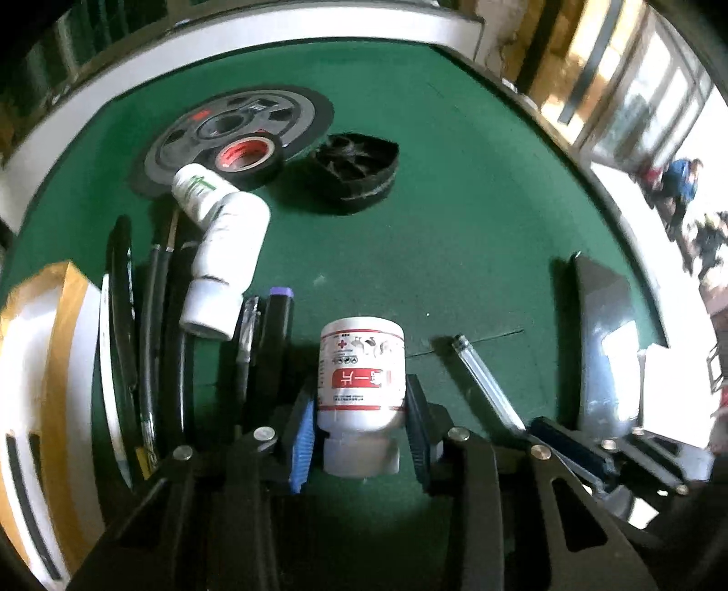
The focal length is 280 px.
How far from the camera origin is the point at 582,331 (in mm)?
145

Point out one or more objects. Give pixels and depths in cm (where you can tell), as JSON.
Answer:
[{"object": "purple-capped marker", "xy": [278, 337], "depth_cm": 12.8}, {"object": "clear pen", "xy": [482, 378]}, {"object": "yellow-white box", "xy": [46, 364]}, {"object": "red label", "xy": [362, 378], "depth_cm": 9.9}, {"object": "weight plate", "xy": [228, 123], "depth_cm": 22.5}, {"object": "green table", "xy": [455, 227], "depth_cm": 18.1}]

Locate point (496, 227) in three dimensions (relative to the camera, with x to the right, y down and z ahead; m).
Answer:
(0.100, -0.059, 0.185)

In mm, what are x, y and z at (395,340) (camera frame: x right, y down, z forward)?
(13, 13, 111)

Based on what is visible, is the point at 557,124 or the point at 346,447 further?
the point at 557,124

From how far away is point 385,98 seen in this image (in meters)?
0.26

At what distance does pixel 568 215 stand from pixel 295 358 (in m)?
0.27

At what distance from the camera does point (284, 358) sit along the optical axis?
5.05 inches

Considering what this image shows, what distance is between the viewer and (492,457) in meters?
0.06

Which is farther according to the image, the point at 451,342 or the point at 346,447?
the point at 451,342

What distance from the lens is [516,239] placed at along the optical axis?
0.601 feet

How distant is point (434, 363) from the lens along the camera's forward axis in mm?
141

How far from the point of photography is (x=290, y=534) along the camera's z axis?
99mm

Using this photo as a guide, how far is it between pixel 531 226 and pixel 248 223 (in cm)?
20.6

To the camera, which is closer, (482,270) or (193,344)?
(193,344)

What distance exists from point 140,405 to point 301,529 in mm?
103

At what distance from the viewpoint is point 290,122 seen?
22.4 centimetres

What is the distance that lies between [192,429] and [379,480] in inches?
3.77
